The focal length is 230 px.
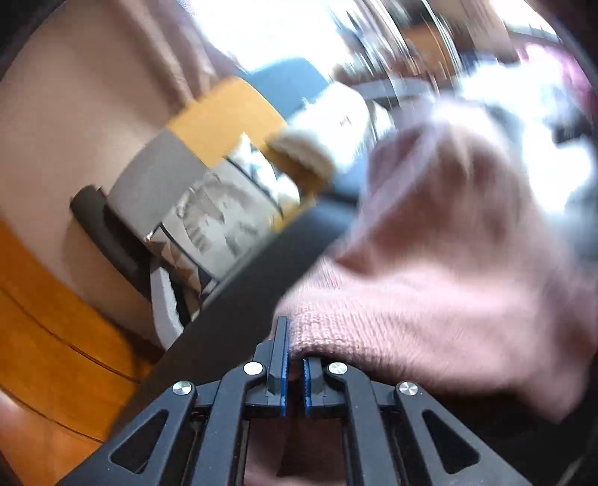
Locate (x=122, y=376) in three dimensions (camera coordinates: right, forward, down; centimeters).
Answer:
(-73.4, 67.6, 50.1)

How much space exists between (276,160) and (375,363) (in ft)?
2.71

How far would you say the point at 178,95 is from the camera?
0.73 meters

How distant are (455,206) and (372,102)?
3.097 feet

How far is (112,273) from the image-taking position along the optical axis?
2.873 ft

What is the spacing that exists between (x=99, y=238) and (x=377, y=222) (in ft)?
3.22

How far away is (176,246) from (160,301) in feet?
0.68

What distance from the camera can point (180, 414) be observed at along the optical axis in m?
0.05

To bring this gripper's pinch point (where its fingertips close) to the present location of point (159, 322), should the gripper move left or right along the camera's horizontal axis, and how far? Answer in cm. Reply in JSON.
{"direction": "left", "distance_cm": 32.5}

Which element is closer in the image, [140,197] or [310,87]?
[140,197]

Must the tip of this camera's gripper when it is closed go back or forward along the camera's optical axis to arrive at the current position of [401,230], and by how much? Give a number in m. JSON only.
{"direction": "forward", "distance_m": 0.041}

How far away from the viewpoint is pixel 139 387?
0.35 metres

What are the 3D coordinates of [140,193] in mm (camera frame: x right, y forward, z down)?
(-562, 678, -241)

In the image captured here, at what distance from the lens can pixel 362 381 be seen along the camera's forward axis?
6.8cm

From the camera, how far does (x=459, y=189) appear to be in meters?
0.16

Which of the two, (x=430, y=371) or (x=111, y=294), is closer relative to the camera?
(x=430, y=371)

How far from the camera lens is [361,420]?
0.167ft

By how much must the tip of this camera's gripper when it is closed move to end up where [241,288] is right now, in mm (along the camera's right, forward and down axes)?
(-84, 232, 13)

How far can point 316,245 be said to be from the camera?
331 mm

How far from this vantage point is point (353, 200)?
1.152 feet

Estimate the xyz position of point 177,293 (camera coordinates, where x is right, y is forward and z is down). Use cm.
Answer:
(-43.5, 77.3, 12.6)

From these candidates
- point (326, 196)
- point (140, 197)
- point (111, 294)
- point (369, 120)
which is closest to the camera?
point (326, 196)

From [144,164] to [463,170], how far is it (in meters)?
0.92

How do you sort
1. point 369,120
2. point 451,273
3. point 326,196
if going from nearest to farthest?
1. point 451,273
2. point 326,196
3. point 369,120

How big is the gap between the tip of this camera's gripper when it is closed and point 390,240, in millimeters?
103

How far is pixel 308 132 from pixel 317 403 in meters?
0.84

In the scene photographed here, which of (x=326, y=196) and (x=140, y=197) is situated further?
(x=140, y=197)
